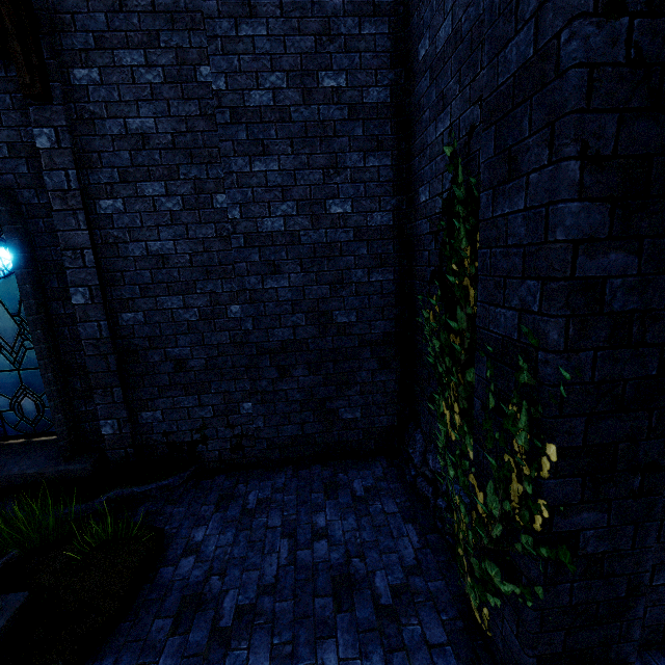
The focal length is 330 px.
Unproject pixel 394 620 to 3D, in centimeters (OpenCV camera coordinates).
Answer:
(56, 259, 299)

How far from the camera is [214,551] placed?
384 centimetres

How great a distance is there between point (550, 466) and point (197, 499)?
14.9 ft

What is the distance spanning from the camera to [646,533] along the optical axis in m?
2.03

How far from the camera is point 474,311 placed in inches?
121

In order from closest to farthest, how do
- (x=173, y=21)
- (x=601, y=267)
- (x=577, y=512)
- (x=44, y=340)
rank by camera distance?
(x=601, y=267) < (x=577, y=512) < (x=173, y=21) < (x=44, y=340)

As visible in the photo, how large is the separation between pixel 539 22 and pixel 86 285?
5265 millimetres

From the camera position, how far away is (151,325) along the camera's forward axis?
15.5 feet

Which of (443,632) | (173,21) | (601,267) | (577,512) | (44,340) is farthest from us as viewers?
(44,340)

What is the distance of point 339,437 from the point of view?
5.34 m

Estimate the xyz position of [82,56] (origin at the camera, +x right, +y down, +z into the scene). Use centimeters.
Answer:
(-302, -333, 402)

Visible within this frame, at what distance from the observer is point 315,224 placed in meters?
4.64

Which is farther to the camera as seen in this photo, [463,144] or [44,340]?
[44,340]

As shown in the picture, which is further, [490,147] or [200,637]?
[200,637]

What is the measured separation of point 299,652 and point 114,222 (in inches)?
203

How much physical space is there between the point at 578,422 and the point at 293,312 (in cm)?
368

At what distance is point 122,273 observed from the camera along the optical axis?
15.0 feet

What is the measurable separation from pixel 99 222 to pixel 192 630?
474 centimetres

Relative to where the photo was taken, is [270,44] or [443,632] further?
[270,44]

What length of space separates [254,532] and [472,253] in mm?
3987

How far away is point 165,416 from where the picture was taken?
5023 millimetres

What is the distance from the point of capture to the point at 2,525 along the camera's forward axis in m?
3.72

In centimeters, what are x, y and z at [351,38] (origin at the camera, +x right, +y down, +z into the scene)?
(24, -372, 422)
